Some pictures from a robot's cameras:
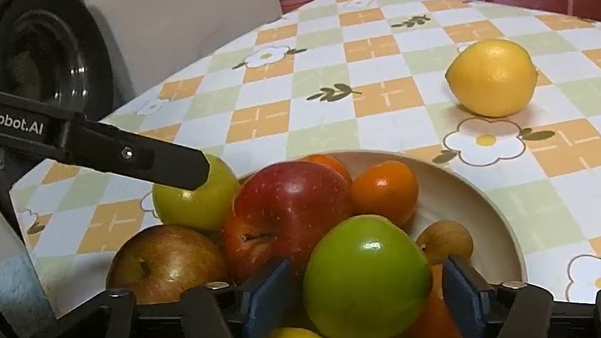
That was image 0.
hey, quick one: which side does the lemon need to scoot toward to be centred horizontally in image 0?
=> Left.
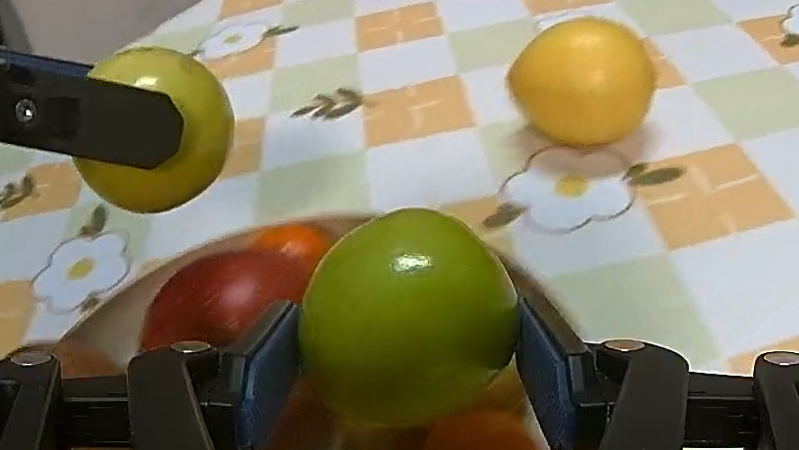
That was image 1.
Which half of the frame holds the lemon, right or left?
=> Right.
